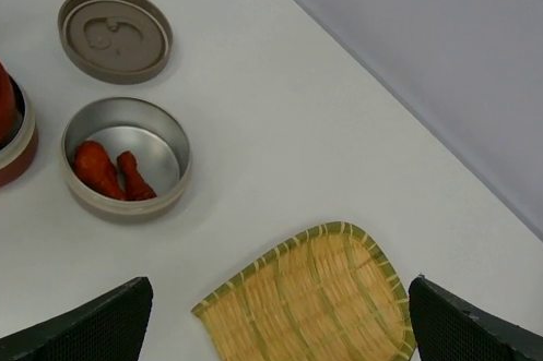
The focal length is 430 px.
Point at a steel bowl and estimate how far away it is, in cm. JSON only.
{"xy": [121, 123], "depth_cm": 42.1}
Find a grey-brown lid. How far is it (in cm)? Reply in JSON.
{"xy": [115, 34], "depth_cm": 46.9}
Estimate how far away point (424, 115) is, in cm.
62.5
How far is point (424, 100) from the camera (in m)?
0.606
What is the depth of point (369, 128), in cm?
56.6
